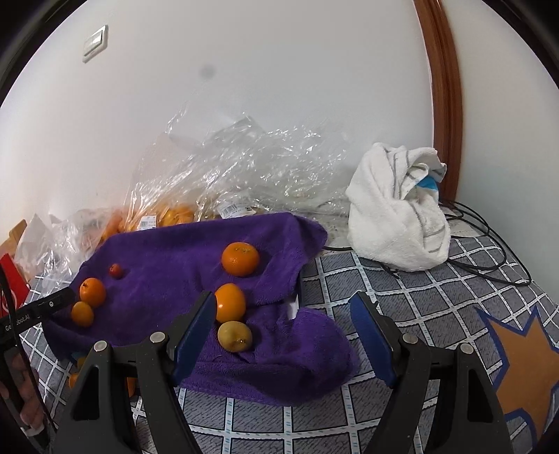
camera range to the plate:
not in view
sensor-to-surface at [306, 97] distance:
34.7 centimetres
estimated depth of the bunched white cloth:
19.3 centimetres
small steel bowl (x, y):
not in view
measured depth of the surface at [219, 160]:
36.7 centimetres
